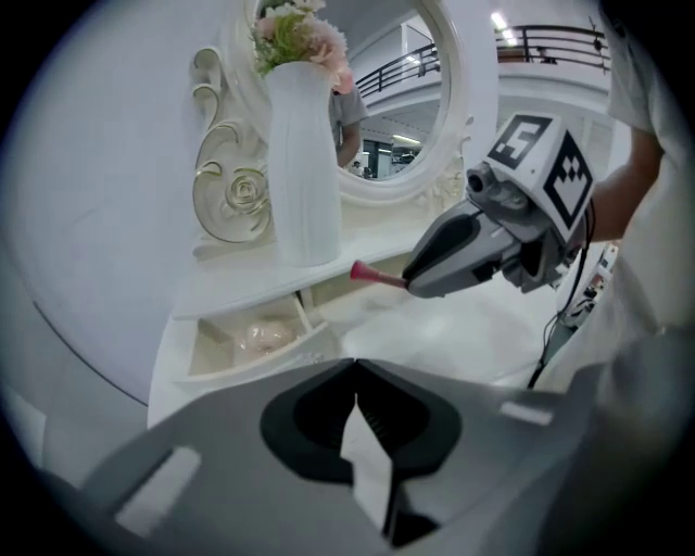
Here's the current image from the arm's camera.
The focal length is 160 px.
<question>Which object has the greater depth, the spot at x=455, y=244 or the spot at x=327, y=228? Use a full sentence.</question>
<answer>Of the spot at x=455, y=244 and the spot at x=327, y=228, the more remote from the camera is the spot at x=327, y=228.</answer>
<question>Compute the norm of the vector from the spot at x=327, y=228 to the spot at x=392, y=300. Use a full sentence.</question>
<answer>The spot at x=327, y=228 and the spot at x=392, y=300 are 185 mm apart.</answer>
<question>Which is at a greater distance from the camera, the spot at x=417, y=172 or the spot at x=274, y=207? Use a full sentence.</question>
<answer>For the spot at x=417, y=172 versus the spot at x=274, y=207, the deeper object is the spot at x=417, y=172.</answer>
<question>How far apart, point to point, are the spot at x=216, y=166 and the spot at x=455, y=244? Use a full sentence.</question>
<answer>The straight-line distance between the spot at x=216, y=166 and the spot at x=455, y=244 is 326 mm.</answer>
